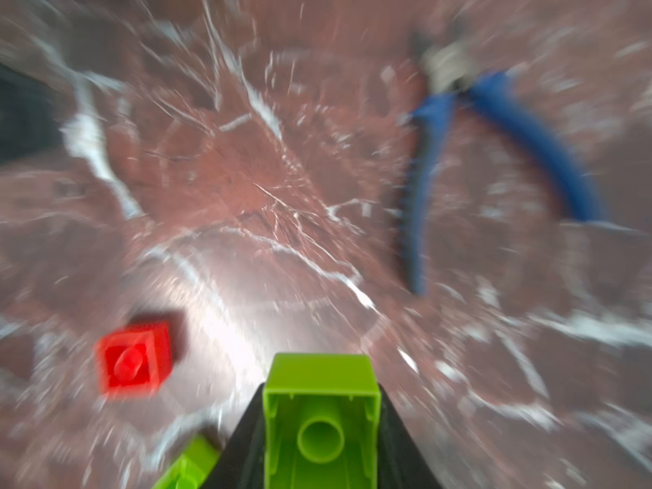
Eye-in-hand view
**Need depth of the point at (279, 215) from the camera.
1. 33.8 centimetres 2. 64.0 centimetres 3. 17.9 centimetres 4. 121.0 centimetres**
3.

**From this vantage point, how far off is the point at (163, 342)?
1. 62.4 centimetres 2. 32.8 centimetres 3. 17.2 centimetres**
3.

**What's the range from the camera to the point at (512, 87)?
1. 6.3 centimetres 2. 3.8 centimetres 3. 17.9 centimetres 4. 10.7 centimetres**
3.

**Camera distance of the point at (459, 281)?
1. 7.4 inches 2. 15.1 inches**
1.

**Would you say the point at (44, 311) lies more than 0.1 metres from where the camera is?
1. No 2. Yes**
2.

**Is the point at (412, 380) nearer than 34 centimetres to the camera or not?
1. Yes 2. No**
1.

